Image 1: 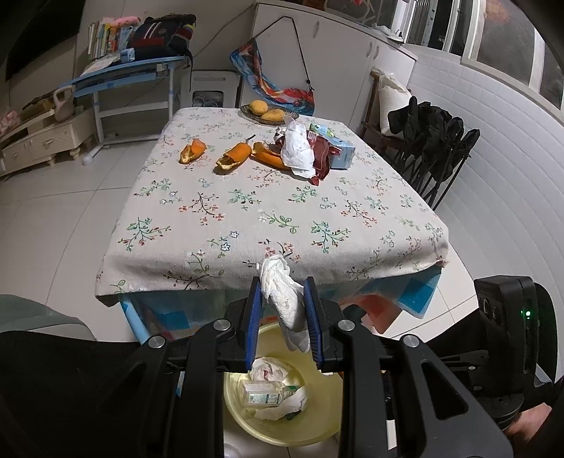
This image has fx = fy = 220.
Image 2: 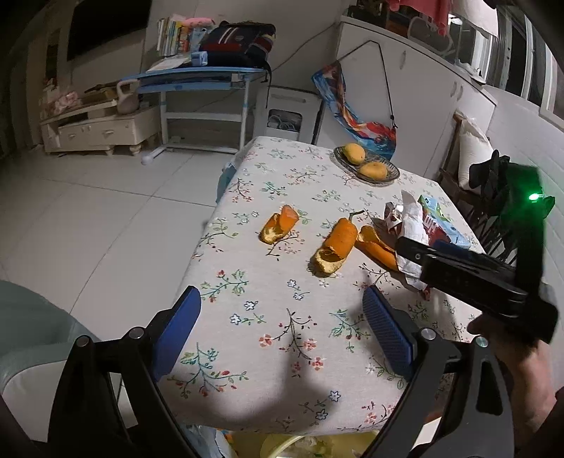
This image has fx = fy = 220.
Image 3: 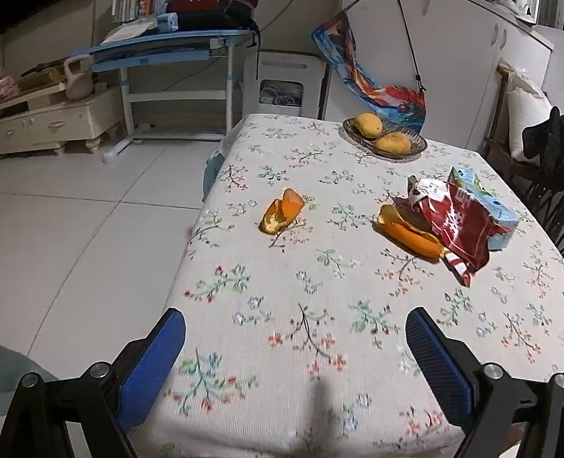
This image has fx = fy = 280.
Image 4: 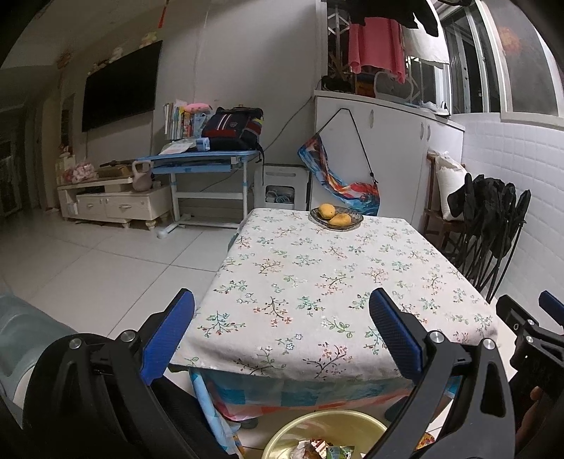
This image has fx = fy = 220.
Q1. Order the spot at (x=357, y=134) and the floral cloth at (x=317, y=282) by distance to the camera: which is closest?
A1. the floral cloth at (x=317, y=282)

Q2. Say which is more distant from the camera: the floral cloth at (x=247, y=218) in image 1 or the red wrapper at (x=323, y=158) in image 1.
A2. the red wrapper

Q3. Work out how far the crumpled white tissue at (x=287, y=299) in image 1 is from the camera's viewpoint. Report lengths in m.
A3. 0.115 metres

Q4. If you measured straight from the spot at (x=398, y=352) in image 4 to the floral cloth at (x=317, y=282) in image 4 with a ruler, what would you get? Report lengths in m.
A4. 0.275 metres

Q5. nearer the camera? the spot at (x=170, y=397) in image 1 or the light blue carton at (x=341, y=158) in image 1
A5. the spot at (x=170, y=397) in image 1

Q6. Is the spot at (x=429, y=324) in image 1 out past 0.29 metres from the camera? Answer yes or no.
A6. yes

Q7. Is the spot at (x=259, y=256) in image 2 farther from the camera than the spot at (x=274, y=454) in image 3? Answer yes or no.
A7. yes

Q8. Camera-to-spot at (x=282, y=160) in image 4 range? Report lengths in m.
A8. 1.559 metres

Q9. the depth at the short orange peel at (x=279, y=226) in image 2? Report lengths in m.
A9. 0.233 metres

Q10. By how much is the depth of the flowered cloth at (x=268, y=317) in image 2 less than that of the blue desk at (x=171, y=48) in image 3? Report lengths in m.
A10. 0.712 metres

